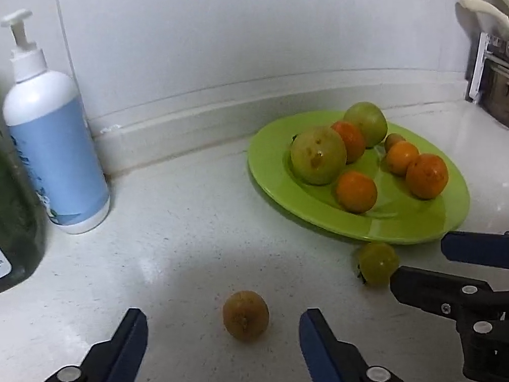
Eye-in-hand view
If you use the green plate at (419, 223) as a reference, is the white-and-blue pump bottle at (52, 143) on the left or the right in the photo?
Left
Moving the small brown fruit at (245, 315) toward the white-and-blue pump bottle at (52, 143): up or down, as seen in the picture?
Up
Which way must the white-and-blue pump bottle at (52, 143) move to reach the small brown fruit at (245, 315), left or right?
Right
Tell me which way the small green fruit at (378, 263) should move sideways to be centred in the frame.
Left
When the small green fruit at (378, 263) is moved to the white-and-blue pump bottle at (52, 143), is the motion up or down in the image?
Up
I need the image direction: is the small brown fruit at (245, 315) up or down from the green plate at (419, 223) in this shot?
Down
